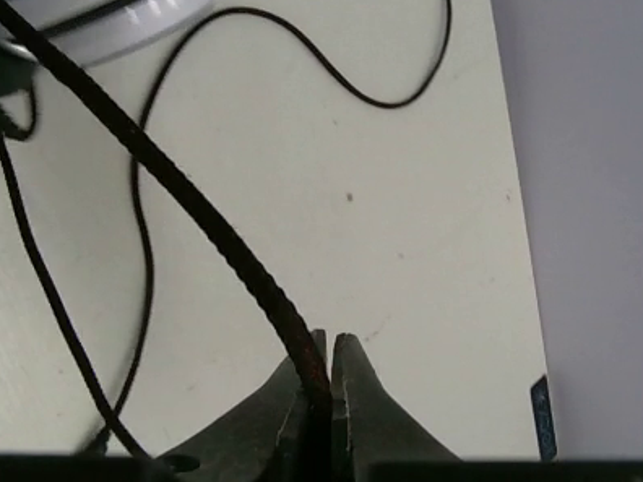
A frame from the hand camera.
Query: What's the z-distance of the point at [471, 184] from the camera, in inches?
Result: 22.3 in.
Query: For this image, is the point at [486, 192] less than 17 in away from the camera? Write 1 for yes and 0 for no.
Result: 0
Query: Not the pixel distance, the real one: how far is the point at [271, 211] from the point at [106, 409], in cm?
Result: Roughly 16.2 cm in a straight line.
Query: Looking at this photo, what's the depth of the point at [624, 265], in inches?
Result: Looks like 22.3 in.
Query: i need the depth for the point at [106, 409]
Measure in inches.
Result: Approximately 14.3 in.
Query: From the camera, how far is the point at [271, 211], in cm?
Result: Around 43.2 cm.
